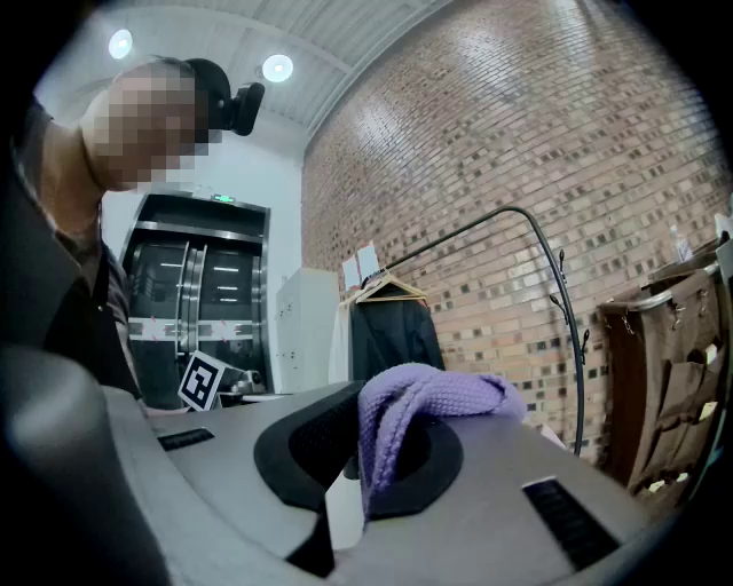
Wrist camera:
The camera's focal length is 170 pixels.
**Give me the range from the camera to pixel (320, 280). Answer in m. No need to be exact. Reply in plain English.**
The camera depth at pixel (320, 280) is 1.6 metres.

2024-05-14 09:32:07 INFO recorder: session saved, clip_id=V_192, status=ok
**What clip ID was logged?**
V_192

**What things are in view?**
A purple knitted item, a person wearing a cap, a clothes rack with hangers and garments, a black-and-white square marker, glass doors, a brick wall and a brown hanging organizer.

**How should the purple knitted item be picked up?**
Grip a thick fold gently and lift slowly so the knit doesn't snag or stretch.

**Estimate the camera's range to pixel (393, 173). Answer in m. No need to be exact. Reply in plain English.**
From the viewpoint of this photo, pixel (393, 173) is 1.3 metres away.

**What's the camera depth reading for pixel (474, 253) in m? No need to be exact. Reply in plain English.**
The range from the camera to pixel (474, 253) is 0.8 metres.

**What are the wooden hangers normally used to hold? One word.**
Clothes

